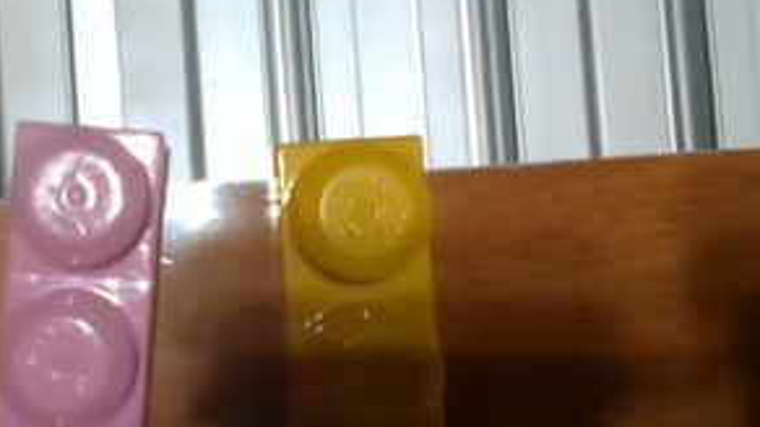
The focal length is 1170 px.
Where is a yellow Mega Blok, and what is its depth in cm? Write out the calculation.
Pixel: (368, 378)
Edges: (290, 338), (433, 329)
Span in pixels = √((433 − 290)² + (338 − 329)²) = 143 px
Physical span ≈ 2.9 cm
Distance from the camera = focal length × physical span ÷ span in pixels = 1170 × 2.9 ÷ 143 = 23.7 cm
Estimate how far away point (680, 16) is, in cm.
26.9
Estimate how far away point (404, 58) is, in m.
0.268
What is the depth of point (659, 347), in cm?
26.3
